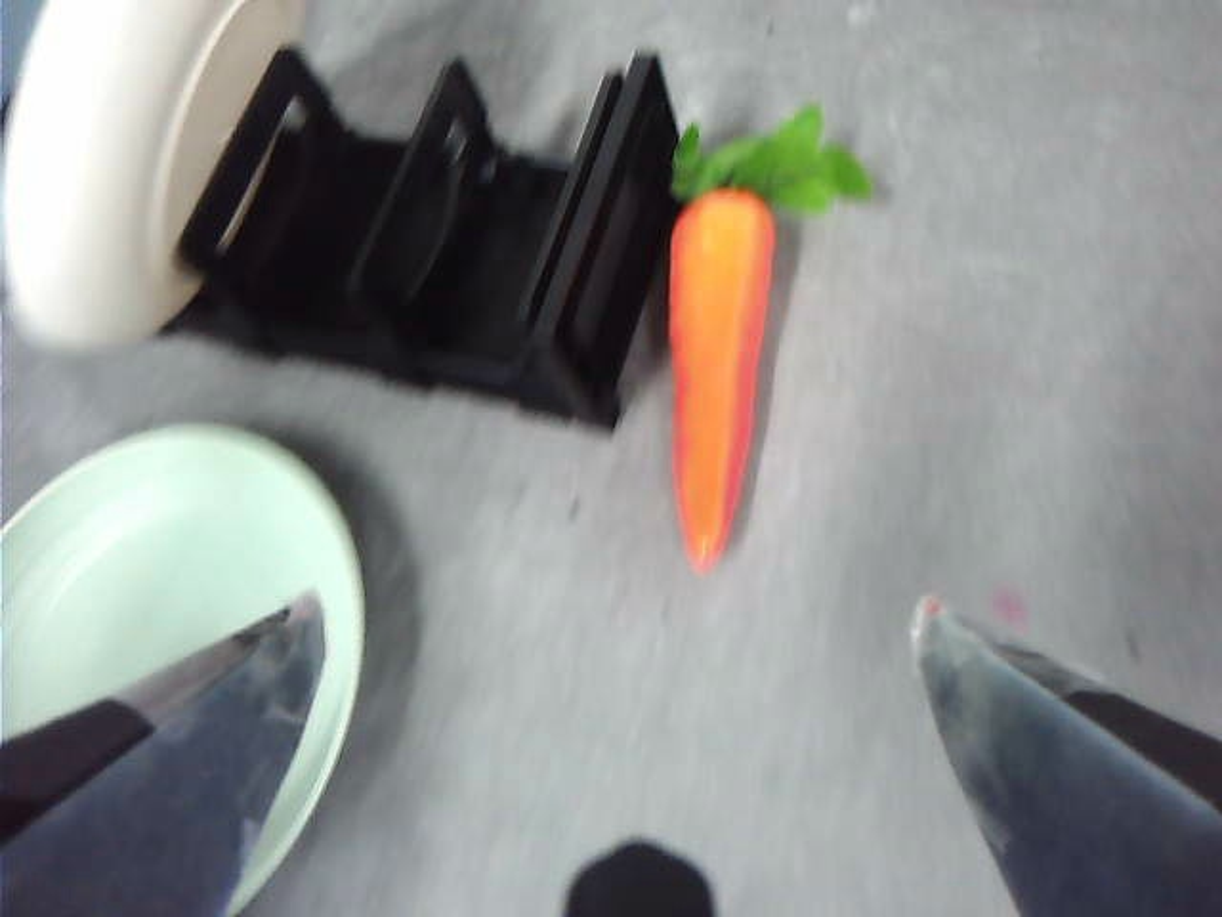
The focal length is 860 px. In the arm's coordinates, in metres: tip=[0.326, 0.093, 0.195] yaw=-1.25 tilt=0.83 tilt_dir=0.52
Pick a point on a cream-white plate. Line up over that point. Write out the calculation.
Cream-white plate: pixel (104, 163)
Spot straight below the gripper: (730, 750)
Offset right in the image: about -0.180 m
Offset up in the image: about 0.166 m
Image right, in the arm's axes = (cos(yaw), sin(yaw)) = (cos(-1.25), sin(-1.25)) = (0.315, -0.949)
Image up, in the arm's axes = (-sin(yaw), cos(yaw)) = (0.949, 0.315)
Move = offset right * image right + offset up * image up = -0.180 * (0.315, -0.949) + 0.166 * (0.949, 0.315) = (0.101, 0.223) m
New position = tip + move = (0.326, 0.093) + (0.101, 0.223) = (0.427, 0.316) m
Distance to move = sqrt(0.101^2 + 0.223^2) = 0.245 m
Lined up to begin with (within 0.02 m)? 0.245 >= 0.02, so no
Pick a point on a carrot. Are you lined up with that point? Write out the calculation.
Carrot: pixel (718, 363)
Spot straight below the gripper: (730, 750)
Offset right in the image: about 0.005 m
Offset up in the image: about 0.131 m
Image right, in the arm's axes = (cos(yaw), sin(yaw)) = (cos(-1.25), sin(-1.25)) = (0.315, -0.949)
Image up, in the arm's axes = (-sin(yaw), cos(yaw)) = (0.949, 0.315)
Move = offset right * image right + offset up * image up = 0.005 * (0.315, -0.949) + 0.131 * (0.949, 0.315) = (0.126, 0.037) m
New position = tip + move = (0.326, 0.093) + (0.126, 0.037) = (0.452, 0.130) m
Distance to move = sqrt(0.126^2 + 0.037^2) = 0.131 m
Lined up (within 0.02 m)? 0.131 >= 0.02, so no
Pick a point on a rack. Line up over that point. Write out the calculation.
Rack: pixel (438, 247)
Spot straight below the gripper: (730, 750)
Offset right in the image: about -0.112 m
Offset up in the image: about 0.200 m
Image right, in the arm's axes = (cos(yaw), sin(yaw)) = (cos(-1.25), sin(-1.25)) = (0.315, -0.949)
Image up, in the arm's axes = (-sin(yaw), cos(yaw)) = (0.949, 0.315)
Move = offset right * image right + offset up * image up = -0.112 * (0.315, -0.949) + 0.200 * (0.949, 0.315) = (0.155, 0.169) m
New position = tip + move = (0.326, 0.093) + (0.155, 0.169) = (0.481, 0.262) m
Distance to move = sqrt(0.155^2 + 0.169^2) = 0.229 m
Lined up to begin with (within 0.02 m)? 0.229 >= 0.02, so no
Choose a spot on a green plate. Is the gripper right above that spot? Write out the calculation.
Green plate: pixel (153, 593)
Spot straight below the gripper: (730, 750)
Offset right in the image: about -0.243 m
Offset up in the image: about 0.069 m
Image right, in the arm's axes = (cos(yaw), sin(yaw)) = (cos(-1.25), sin(-1.25)) = (0.315, -0.949)
Image up, in the arm's axes = (-sin(yaw), cos(yaw)) = (0.949, 0.315)
Move = offset right * image right + offset up * image up = -0.243 * (0.315, -0.949) + 0.069 * (0.949, 0.315) = (-0.011, 0.252) m
New position = tip + move = (0.326, 0.093) + (-0.011, 0.252) = (0.315, 0.345) m
Distance to move = sqrt((-0.011)^2 + 0.252^2) = 0.252 m
Lined up (within 0.02 m)? 0.252 >= 0.02, so no
